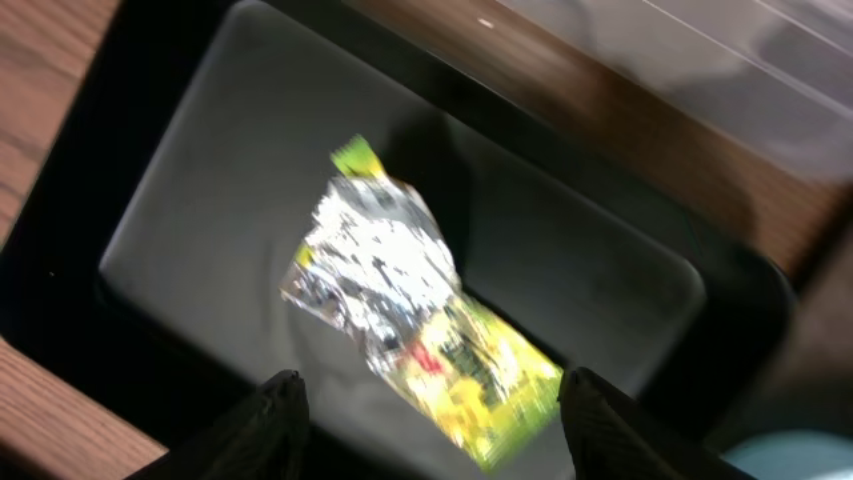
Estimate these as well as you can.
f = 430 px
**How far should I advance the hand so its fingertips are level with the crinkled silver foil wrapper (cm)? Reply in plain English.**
The crinkled silver foil wrapper lies ahead of the gripper tips, along the gripper axis, by 9.2 cm.

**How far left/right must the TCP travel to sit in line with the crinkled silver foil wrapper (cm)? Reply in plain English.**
The TCP must translate sideways to align with the crinkled silver foil wrapper, by 2.2 cm left.

